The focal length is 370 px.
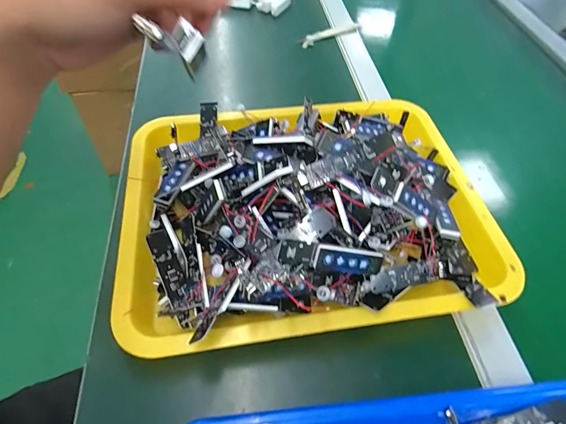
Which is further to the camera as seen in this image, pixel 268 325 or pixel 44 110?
pixel 44 110

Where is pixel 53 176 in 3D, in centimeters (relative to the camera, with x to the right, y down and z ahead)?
(-93.5, -14.5, 151.2)

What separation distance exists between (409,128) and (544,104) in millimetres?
366

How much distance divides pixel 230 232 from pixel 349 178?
103mm

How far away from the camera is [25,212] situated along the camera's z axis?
4.359 ft

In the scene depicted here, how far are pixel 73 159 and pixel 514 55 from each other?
1529 mm

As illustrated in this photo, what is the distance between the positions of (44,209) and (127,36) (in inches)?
54.24

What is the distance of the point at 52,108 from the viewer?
1362 millimetres

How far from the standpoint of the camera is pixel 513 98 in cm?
68.1

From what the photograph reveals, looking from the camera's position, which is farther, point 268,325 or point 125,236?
point 125,236

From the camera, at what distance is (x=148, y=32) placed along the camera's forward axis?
0.676ft

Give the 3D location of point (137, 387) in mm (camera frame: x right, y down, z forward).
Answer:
(-109, 132, 279)

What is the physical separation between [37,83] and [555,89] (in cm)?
72.1

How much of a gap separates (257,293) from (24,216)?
1390mm

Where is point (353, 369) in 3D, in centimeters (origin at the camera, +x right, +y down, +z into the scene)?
(6.3, 14.1, 33.2)

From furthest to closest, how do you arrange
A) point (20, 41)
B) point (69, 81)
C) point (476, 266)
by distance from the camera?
1. point (69, 81)
2. point (476, 266)
3. point (20, 41)

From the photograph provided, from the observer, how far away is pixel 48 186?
1515 millimetres

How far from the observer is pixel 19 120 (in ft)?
0.802

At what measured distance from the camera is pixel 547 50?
0.624 m

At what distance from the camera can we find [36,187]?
144.6 centimetres

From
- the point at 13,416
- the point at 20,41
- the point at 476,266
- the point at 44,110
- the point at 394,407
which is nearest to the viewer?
the point at 20,41

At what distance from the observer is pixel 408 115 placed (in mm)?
427

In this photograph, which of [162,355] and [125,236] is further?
[125,236]
